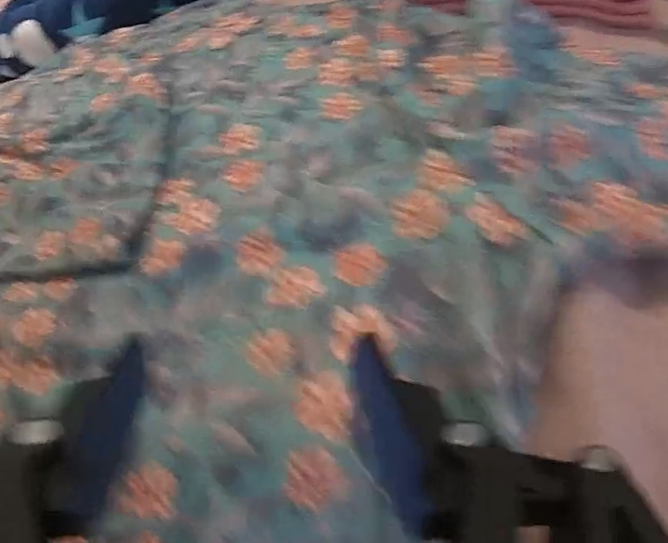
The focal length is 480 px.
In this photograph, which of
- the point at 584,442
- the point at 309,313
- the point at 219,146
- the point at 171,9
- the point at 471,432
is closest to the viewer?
the point at 471,432

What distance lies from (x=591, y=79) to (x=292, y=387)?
18.3cm

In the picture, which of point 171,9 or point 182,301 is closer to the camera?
point 182,301

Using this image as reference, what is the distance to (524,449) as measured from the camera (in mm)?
124

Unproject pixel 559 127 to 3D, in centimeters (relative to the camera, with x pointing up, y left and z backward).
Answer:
(5.2, -9.0, -16.4)

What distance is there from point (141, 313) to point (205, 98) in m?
0.128

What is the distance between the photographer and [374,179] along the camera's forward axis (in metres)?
0.184

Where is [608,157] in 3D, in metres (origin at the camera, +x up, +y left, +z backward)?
(0.040, -0.109, -0.158)

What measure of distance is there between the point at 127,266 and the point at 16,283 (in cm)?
6.5

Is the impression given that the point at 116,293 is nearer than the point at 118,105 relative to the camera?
Yes

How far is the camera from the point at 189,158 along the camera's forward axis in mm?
215

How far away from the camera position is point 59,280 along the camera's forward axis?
18.8cm

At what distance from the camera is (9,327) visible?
17.4cm

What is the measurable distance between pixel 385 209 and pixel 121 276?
0.366 feet

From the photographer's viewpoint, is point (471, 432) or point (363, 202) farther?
point (363, 202)

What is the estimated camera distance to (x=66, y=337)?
169 mm

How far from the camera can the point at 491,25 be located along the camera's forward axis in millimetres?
182

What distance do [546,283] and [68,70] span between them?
0.348 meters

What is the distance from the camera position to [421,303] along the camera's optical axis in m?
0.149

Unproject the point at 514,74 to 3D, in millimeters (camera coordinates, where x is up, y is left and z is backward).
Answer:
(80, -80, -179)

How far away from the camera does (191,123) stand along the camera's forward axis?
9.03 inches

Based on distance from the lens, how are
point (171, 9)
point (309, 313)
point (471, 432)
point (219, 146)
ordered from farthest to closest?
point (171, 9) > point (219, 146) > point (309, 313) > point (471, 432)

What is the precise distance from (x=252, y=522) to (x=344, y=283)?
8.4 cm
